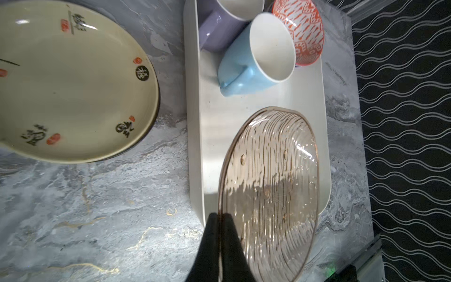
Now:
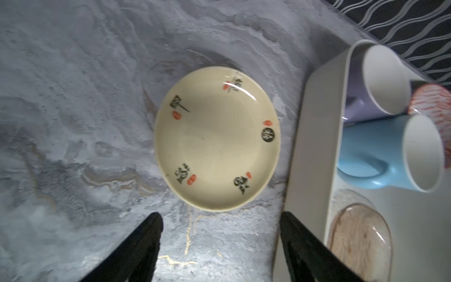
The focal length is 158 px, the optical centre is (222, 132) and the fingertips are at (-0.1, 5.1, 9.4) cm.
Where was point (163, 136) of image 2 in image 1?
out of view
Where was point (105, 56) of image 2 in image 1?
out of view
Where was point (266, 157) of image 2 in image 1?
[146, 96]
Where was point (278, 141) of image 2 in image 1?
[154, 76]
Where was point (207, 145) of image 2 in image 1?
[63, 99]
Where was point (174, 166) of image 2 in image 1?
[18, 129]
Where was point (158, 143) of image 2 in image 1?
out of view
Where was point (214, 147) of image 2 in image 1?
[75, 99]
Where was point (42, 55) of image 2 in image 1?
out of view
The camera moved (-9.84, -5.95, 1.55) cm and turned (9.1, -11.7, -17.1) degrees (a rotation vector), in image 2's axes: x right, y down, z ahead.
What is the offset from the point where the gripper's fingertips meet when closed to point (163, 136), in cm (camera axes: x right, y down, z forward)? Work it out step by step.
Same point in image 1: out of view, so can't triangulate
Depth ≈ 15.5 cm
Right of the camera = (x - centre x) · depth / focal length = (163 - 222) · 15.5 / 158 = -5.8 cm
Down from the camera = (y - centre y) · depth / focal length = (136 - 132) · 15.5 / 158 = 0.4 cm
Offset = (right, down, depth) - fingertips = (-5.8, 0.4, 15.5) - (-0.1, 5.1, 9.4) = (-5.7, -4.7, 6.1) cm
Between the fingers? no
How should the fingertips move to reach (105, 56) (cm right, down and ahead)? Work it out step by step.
Same point in image 1: out of view, so can't triangulate
Depth ≈ 18.1 cm
Right of the camera ≈ -13.4 cm
Down from the camera ≈ -8.1 cm
Offset = (right, down, depth) - fingertips = (-13.4, -8.1, 18.1) - (-0.1, 5.1, 9.4) = (-13.3, -13.2, 8.7) cm
Between the fingers? no
